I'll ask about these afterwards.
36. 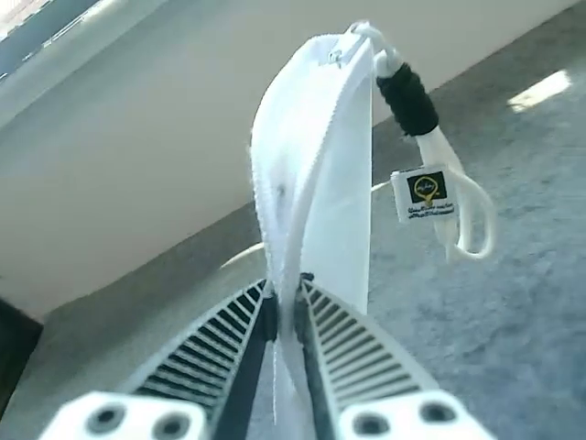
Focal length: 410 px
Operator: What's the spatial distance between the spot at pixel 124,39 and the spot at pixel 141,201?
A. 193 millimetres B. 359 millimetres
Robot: A. 193 millimetres
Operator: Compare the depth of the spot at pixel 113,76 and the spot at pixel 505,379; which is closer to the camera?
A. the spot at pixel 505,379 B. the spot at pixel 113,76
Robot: A. the spot at pixel 505,379
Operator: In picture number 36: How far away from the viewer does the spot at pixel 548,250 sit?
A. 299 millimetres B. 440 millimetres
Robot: A. 299 millimetres
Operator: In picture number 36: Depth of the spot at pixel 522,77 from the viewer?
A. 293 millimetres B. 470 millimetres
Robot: B. 470 millimetres
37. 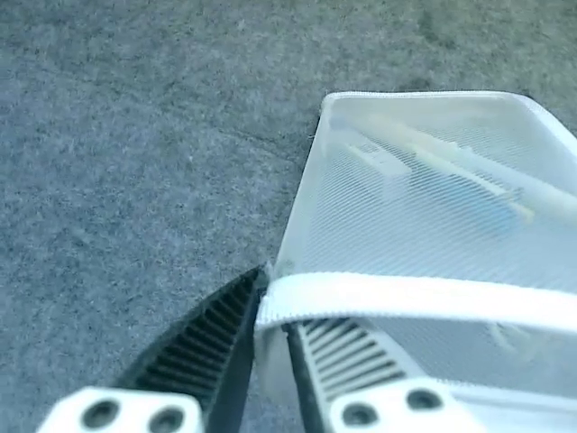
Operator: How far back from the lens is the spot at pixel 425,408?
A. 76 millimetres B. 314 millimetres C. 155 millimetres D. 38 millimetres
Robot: A. 76 millimetres
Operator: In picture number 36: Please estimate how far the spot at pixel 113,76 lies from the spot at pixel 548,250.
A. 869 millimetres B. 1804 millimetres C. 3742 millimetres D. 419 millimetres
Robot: D. 419 millimetres
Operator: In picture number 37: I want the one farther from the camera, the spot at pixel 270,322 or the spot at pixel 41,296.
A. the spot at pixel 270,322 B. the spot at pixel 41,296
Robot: B. the spot at pixel 41,296
